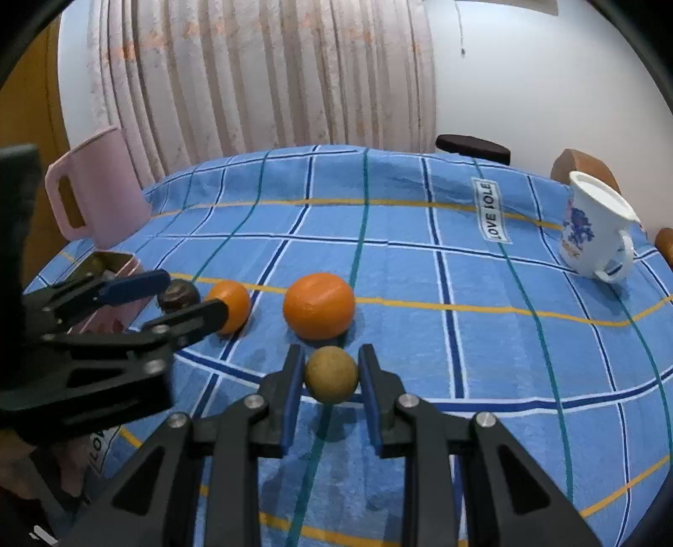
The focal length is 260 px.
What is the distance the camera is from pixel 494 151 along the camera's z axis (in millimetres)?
1365

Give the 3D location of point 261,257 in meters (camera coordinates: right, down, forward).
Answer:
(-0.066, -0.030, 0.247)

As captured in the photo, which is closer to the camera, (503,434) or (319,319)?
(503,434)

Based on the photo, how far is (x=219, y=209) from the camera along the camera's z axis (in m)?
0.349

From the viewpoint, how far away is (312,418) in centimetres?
12.9

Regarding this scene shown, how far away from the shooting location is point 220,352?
16.8 centimetres

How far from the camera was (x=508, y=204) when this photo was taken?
0.813 feet

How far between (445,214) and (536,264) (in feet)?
0.397

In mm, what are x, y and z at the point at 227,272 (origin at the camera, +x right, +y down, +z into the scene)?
(-98, -16, 237)

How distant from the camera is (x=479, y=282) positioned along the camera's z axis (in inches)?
7.55

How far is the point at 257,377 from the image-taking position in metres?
0.151

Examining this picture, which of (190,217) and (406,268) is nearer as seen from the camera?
(406,268)

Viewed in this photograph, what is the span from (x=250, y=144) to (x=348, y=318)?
49.53 inches

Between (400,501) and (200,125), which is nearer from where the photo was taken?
(400,501)

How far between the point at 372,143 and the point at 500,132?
4.172 feet

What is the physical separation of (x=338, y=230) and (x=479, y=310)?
16.4 centimetres

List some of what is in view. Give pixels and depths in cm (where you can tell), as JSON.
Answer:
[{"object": "flowered white cup", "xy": [597, 229]}, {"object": "pink mug", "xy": [101, 185]}, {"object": "larger orange", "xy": [319, 306], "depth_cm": 15.4}, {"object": "blue checked tablecloth", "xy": [484, 345], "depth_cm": 14.6}, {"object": "small tan round fruit", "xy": [331, 375], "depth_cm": 10.6}, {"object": "dark round fruit", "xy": [178, 296], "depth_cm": 18.8}]

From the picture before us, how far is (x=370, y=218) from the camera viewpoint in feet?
0.921
